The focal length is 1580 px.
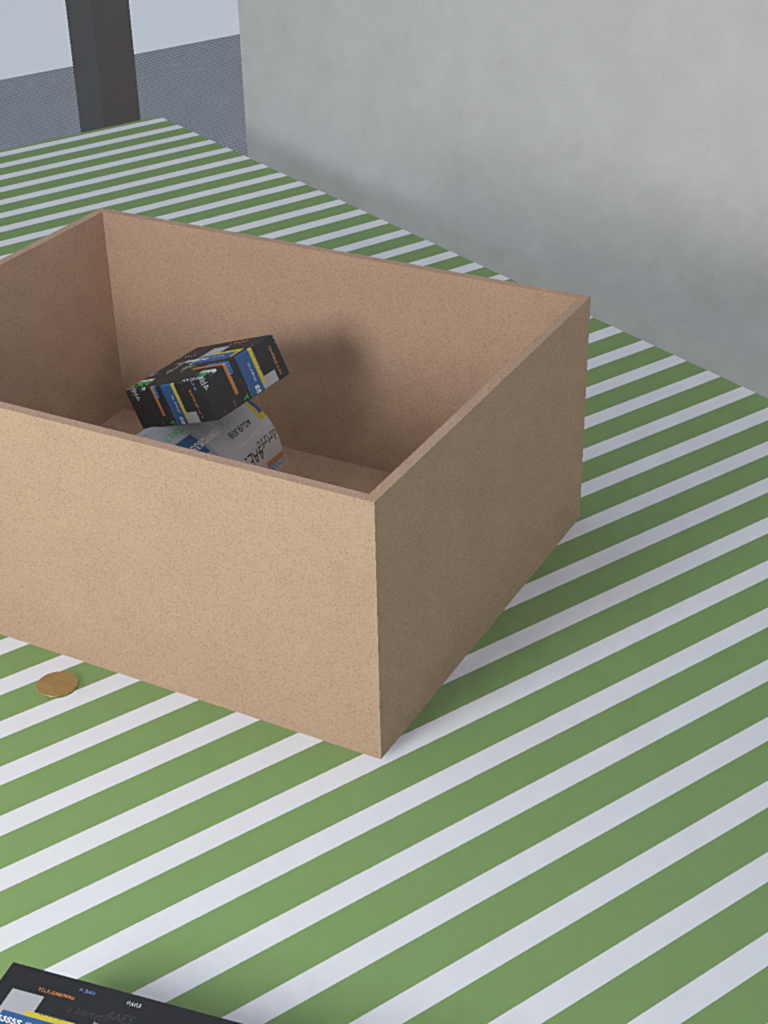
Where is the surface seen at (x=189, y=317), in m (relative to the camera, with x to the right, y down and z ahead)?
(-0.149, -0.149, 1.209)

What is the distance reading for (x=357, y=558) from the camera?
84.1 centimetres

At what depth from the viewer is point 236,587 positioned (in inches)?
35.25

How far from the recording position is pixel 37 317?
1162 mm

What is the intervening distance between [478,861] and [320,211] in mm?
998

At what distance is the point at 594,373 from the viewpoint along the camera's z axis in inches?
52.45

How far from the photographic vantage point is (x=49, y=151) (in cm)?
188.1

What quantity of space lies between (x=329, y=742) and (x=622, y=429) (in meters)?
0.440

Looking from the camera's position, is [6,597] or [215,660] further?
[6,597]

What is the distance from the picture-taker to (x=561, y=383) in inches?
40.61

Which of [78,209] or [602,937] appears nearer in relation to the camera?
[602,937]

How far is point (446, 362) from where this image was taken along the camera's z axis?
1.115 metres

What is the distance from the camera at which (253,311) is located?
1177 millimetres

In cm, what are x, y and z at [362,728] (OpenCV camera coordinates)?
(-1.2, 12.3, 90.0)

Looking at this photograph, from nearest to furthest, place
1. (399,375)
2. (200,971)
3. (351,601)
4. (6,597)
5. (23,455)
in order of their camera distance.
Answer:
1. (200,971)
2. (351,601)
3. (23,455)
4. (6,597)
5. (399,375)

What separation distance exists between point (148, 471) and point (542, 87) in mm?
862

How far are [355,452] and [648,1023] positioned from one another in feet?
1.824

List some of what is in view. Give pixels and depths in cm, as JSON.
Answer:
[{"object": "coin", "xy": [57, 684], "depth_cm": 96.8}]
